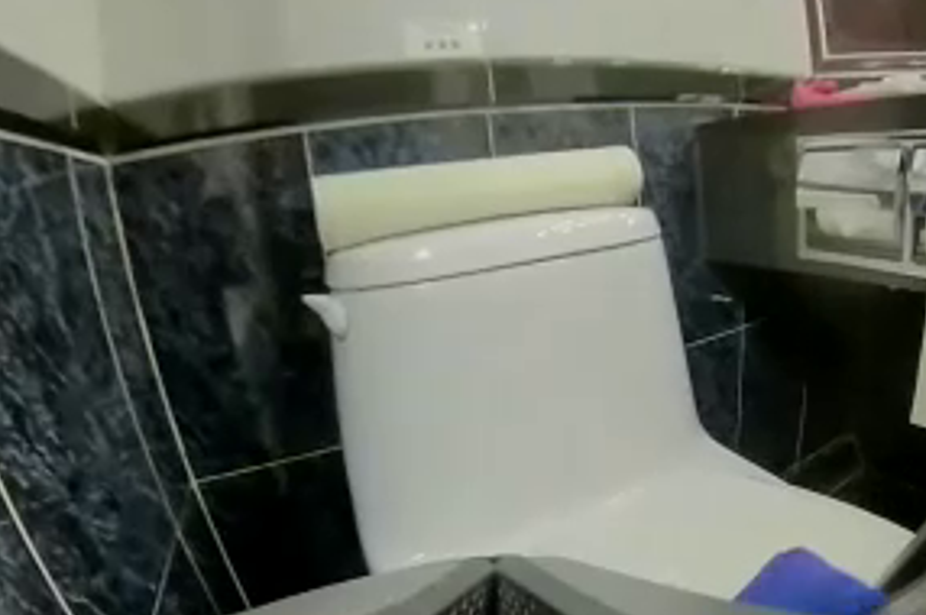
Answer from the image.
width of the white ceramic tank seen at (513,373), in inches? 14.9 in or so.
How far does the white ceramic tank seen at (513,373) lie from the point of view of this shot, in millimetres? Close to 454 mm.
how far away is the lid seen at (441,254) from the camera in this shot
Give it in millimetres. About 429 mm.
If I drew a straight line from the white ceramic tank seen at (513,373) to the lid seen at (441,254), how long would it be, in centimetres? My estimate is 12.9 cm.
